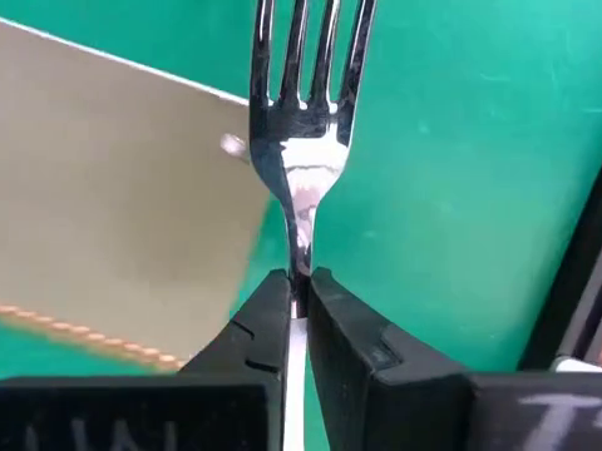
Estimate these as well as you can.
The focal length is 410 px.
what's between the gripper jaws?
a fork's handle
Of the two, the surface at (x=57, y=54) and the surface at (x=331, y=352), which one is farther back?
surface at (x=57, y=54)
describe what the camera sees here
A black gripper holds a shiny metal fork with its tines pointing up the frame, above a green surface with a flat greyish-tan panel on the left and a dark-edged object on the right.
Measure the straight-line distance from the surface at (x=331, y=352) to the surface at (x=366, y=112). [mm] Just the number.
105
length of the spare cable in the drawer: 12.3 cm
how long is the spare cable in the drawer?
The spare cable is 12.3 cm long.
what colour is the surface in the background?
It's green.
